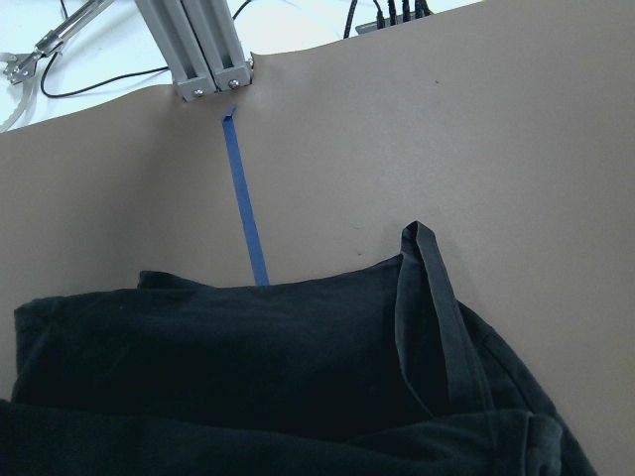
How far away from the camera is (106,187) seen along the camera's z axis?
1.258 feet

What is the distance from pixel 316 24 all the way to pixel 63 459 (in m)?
0.542

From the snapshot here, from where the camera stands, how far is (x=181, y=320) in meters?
0.299

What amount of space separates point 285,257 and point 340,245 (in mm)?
42

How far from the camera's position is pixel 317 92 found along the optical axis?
0.405 meters

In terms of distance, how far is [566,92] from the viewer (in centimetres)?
37.8

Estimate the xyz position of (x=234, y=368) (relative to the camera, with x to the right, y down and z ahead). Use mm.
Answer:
(-52, 82, 285)

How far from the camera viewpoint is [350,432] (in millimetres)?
270

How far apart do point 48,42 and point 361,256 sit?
0.522 m

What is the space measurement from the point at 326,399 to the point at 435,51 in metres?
0.314

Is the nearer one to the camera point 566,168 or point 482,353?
point 482,353

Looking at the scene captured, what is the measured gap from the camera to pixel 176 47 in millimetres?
361

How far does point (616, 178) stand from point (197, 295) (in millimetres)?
316

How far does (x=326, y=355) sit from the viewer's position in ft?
0.931

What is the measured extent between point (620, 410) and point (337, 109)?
295mm

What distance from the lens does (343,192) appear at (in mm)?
359

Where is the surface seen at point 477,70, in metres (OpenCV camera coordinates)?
(0.138, -0.144, 0.398)

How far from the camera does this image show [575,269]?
0.314m

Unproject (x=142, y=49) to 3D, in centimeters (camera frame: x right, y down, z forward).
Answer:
(-23.4, -24.9, 60.9)

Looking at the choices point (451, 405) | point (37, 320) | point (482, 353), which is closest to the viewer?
point (451, 405)

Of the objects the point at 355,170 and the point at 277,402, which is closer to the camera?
the point at 277,402

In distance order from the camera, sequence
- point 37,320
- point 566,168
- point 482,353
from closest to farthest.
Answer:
point 482,353, point 37,320, point 566,168

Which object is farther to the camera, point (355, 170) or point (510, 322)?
point (355, 170)
